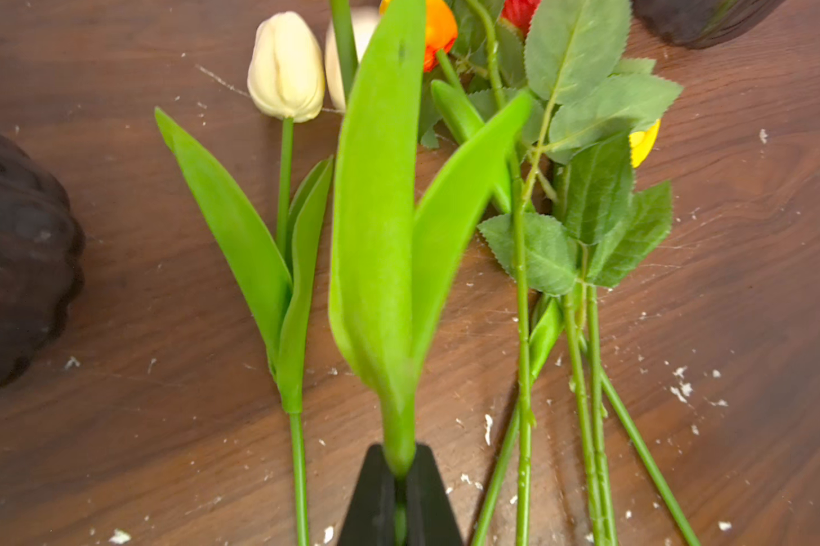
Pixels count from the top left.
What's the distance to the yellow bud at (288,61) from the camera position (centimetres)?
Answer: About 17.4 cm
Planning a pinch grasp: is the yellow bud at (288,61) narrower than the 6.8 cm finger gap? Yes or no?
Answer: Yes
